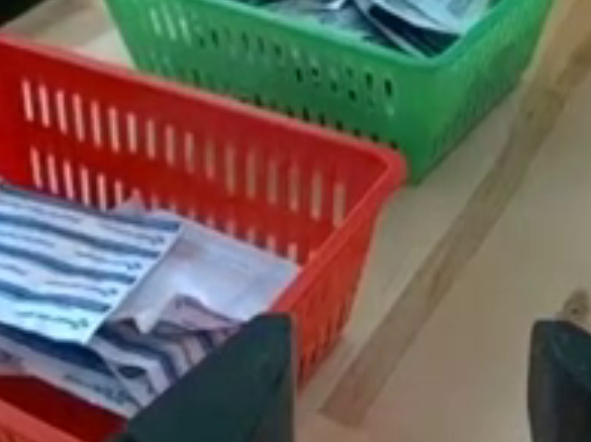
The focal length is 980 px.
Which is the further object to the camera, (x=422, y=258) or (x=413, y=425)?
(x=422, y=258)

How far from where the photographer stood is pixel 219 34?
0.334 meters

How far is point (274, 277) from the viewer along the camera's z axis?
273 millimetres

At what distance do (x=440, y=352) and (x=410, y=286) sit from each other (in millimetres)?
28

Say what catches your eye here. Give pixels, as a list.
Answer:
- red basket (34, 195)

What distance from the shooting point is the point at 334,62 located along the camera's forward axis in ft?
1.029

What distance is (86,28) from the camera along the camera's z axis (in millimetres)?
430

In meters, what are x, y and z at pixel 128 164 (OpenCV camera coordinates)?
(-0.050, -0.017, 0.301)

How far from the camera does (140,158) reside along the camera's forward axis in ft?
0.976

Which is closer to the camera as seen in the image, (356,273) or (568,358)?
(568,358)

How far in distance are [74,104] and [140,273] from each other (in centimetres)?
6.9

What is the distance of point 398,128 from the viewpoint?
12.63 inches

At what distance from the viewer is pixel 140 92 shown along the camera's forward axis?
11.25 inches

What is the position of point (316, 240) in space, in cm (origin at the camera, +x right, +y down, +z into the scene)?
(0.6, 0.5, 27.8)

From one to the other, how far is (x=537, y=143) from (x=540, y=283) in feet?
0.241

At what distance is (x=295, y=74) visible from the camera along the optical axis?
326 millimetres

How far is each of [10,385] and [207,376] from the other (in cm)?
17.5

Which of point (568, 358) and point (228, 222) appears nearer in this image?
point (568, 358)
